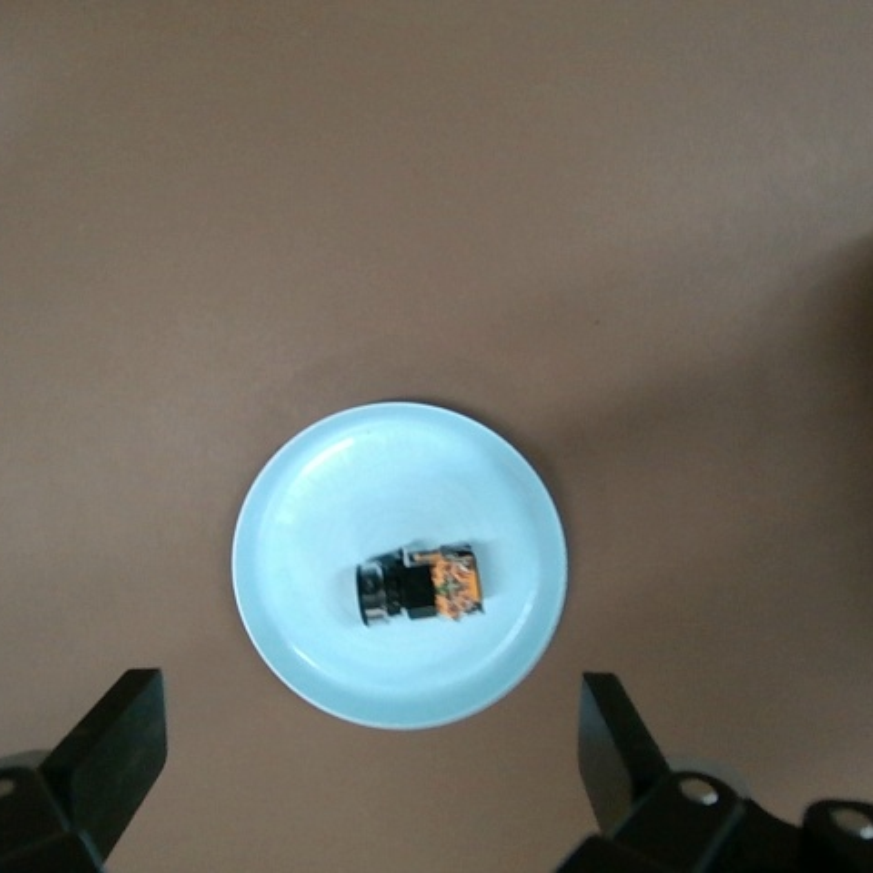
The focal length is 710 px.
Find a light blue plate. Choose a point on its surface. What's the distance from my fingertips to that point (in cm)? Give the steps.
Where the fingertips would meet: pixel (372, 710), depth ≈ 16.4 cm
Light blue plate: pixel (384, 477), depth ≈ 39.7 cm
Ahead = object depth - fingertip depth = 39.7 - 16.4 = 23.3 cm
Right of the fingertips ≈ -0.8 cm
Down from the fingertips ≈ -4.4 cm
Straight-line distance = √(ahead² + right² + down²) = √(23.3² + (-0.8)² + (-4.4)²) = 23.7 cm
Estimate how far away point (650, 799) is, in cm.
10.4
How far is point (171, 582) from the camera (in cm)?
41.5
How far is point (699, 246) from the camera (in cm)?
38.7
